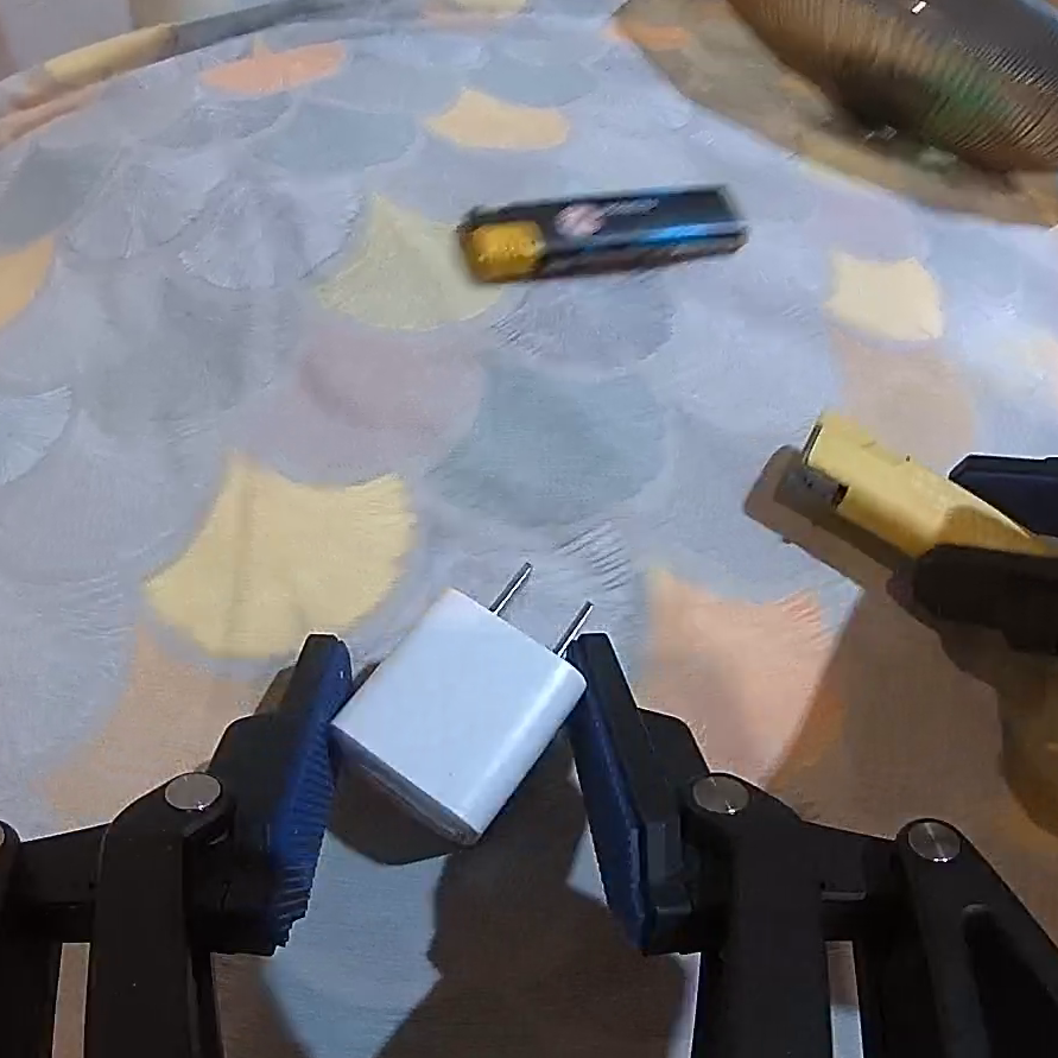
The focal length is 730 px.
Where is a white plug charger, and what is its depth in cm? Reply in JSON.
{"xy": [456, 716], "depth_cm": 9.3}
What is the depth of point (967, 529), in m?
0.123
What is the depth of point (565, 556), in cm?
14.2
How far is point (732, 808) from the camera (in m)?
0.071
